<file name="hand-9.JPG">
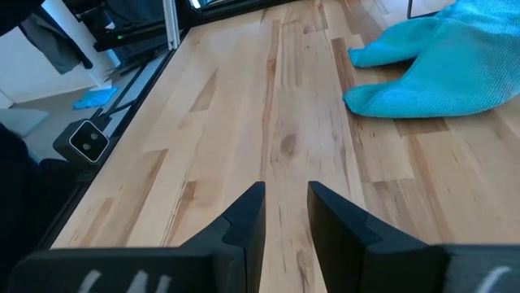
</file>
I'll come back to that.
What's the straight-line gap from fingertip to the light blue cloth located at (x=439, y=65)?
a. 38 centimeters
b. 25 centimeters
b. 25 centimeters

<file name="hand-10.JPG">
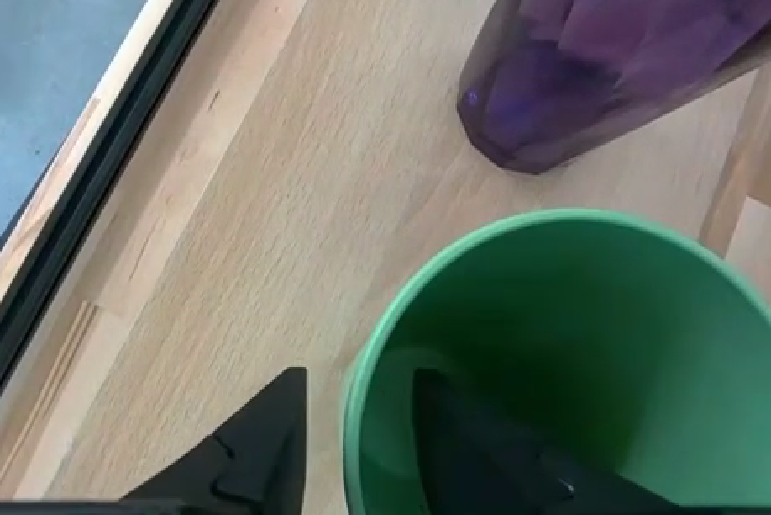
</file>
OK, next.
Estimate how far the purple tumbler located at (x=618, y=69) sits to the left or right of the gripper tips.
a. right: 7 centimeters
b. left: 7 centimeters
a. right: 7 centimeters

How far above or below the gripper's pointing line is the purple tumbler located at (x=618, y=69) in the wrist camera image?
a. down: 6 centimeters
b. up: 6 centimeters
b. up: 6 centimeters

